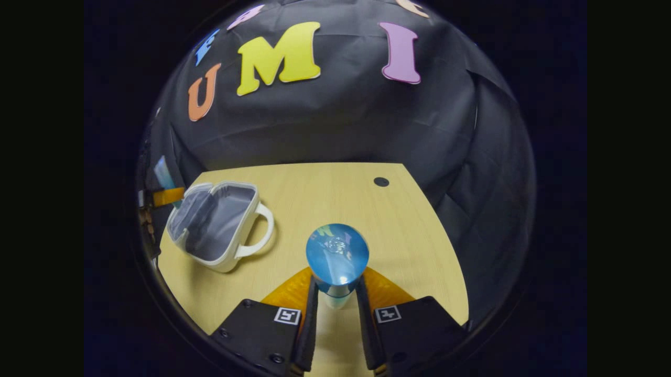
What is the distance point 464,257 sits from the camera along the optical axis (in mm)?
792

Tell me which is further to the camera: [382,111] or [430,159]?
[430,159]

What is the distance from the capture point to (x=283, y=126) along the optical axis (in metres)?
0.585

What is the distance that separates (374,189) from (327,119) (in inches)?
13.56

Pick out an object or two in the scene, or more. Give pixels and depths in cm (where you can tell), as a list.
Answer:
- round blue cap (337, 254): 8.4 cm
- sachet (164, 176)
- suitcase (217, 227): 41.8 cm

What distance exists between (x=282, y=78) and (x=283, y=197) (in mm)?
497

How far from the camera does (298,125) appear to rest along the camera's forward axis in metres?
0.587

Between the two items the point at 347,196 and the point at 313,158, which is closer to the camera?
the point at 347,196

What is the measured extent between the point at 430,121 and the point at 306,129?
522mm

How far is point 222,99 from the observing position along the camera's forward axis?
0.468 meters

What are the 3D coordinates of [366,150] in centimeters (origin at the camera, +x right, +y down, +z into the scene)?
(13.3, -25.7, 68.2)

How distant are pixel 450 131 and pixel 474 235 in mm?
653

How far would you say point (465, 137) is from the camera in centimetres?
61.6

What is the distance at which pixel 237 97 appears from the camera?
0.472 meters

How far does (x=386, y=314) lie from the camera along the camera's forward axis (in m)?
0.068

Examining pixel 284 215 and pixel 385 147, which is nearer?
pixel 284 215

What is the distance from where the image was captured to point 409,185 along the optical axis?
589 mm

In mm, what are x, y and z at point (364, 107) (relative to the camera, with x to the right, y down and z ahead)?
(110, -408, 540)
